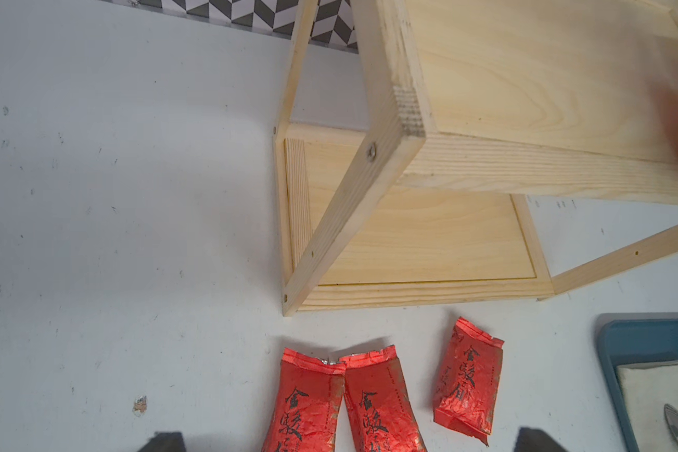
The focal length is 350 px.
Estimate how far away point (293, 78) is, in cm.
28.6
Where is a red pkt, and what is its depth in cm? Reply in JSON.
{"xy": [392, 450], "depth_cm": 27.8}
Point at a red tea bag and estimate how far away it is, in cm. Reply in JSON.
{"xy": [298, 448], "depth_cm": 25.7}
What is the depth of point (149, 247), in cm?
29.8
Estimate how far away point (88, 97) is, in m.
0.33
